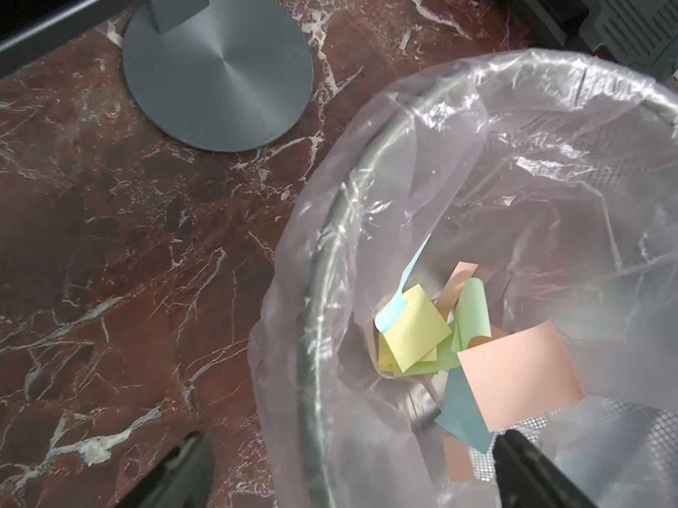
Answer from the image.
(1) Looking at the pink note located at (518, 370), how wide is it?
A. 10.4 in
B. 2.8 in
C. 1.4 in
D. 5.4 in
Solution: B. 2.8 in
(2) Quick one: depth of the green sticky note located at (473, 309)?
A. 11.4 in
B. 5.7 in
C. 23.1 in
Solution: A. 11.4 in
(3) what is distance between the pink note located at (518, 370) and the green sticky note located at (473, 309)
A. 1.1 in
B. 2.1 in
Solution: B. 2.1 in
